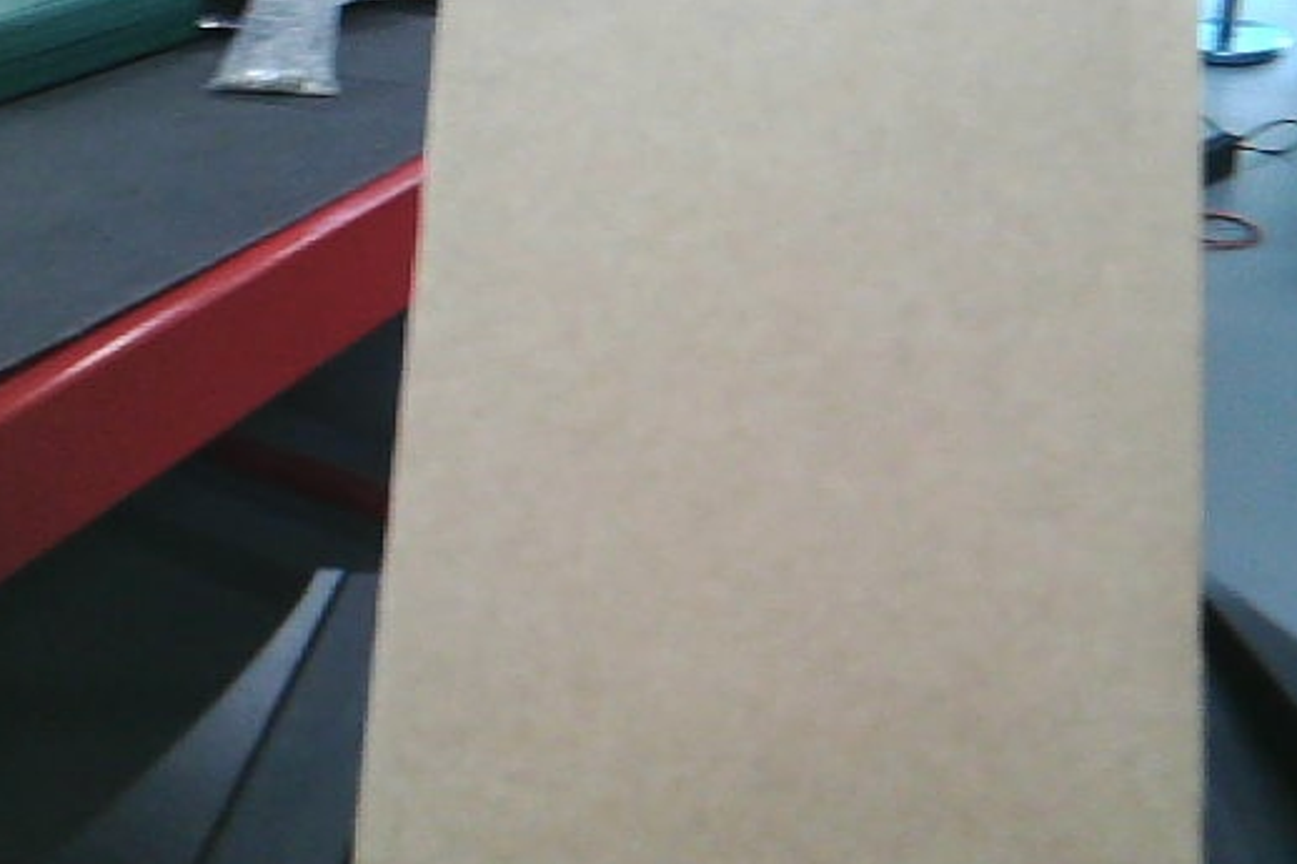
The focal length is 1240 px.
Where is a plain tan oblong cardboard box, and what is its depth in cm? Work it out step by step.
Position in the image: (784, 379)
Endpoints: (406, 350), (1200, 350)
Size in pixels = 1200 - 406 = 794 px
Physical size ≈ 5.0 cm
Distance from the camera = focal length × physical size / size in pixels = 1240 × 5.0 / 794 = 7.8 cm
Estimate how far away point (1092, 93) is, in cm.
8.1
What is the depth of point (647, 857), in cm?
7.5
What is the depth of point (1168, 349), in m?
0.078
